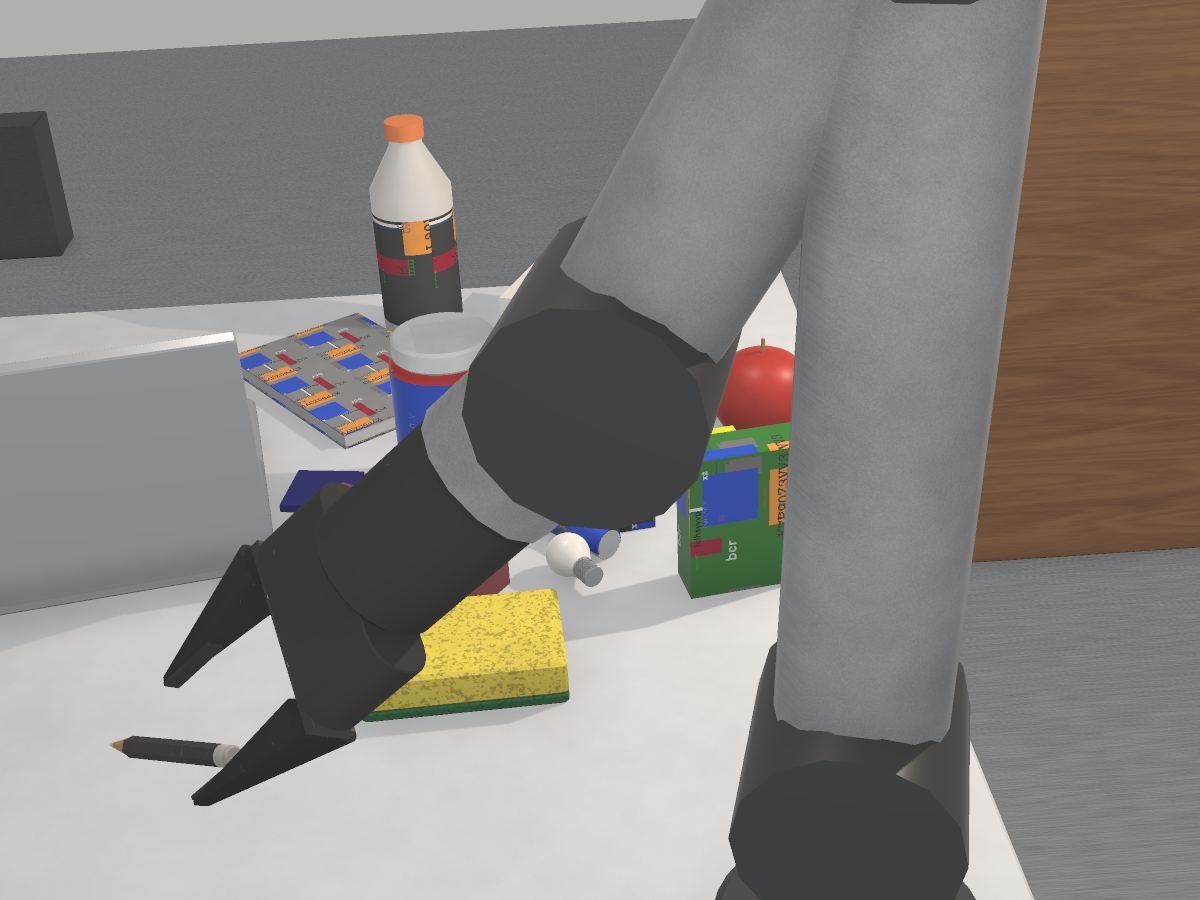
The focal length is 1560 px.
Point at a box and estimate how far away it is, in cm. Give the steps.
Pixel: (735, 513)
Opposite edges: (725, 592), (735, 430)
Apparent span = sqrt((735 - 725)^2 + (592 - 430)^2) = 162 px
Physical span ≈ 10.0 cm
Distance = focal length * physical span / apparent span = 1560 * 10.0 / 162 = 96.3 cm
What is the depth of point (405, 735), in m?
0.841
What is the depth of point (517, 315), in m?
0.542
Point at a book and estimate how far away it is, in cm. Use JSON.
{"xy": [330, 378], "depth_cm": 119.4}
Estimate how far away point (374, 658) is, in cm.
61.6
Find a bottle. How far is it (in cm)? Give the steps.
Pixel: (414, 227)
Opposite edges: (373, 225), (453, 216)
Apparent span = sqrt((453 - 373)^2 + (225 - 216)^2) = 81 px
Physical span ≈ 6.3 cm
Distance = focal length * physical span / apparent span = 1560 * 6.3 / 81 = 121.3 cm
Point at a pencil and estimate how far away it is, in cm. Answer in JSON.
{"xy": [177, 751], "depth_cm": 69.5}
